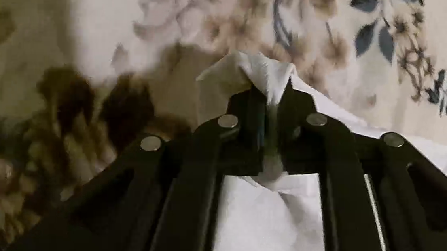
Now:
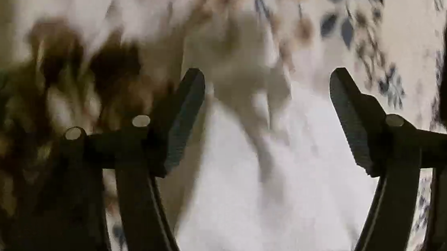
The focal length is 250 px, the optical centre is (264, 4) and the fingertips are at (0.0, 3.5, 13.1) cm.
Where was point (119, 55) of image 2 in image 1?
[131, 100]
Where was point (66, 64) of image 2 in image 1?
[79, 111]
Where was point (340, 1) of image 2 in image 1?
[374, 9]
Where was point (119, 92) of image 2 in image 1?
[134, 135]
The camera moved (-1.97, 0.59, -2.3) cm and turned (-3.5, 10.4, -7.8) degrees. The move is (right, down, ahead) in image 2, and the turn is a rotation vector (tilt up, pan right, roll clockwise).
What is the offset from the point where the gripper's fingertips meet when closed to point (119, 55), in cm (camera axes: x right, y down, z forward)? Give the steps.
Match in image 1: (131, 100)
Lens distortion: too large to triangulate
Estimated depth: about 14.1 cm
Right of the camera: about -9.4 cm
Down from the camera: about 3.3 cm
Offset = (right, down, depth) - fingertips = (-9.4, 3.3, 14.1) - (0.0, 3.5, 13.1) = (-9.4, -0.2, 1.0) cm
Is that point where the fingertips would close? no
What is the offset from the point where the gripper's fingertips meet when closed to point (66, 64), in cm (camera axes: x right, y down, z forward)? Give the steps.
Match in image 1: (79, 111)
Lens distortion: too large to triangulate
Estimated depth: about 11.9 cm
Right of the camera: about -12.7 cm
Down from the camera: about 3.8 cm
Offset = (right, down, depth) - fingertips = (-12.7, 3.8, 11.9) - (0.0, 3.5, 13.1) = (-12.7, 0.3, -1.2) cm
Is that point where the fingertips would close? no
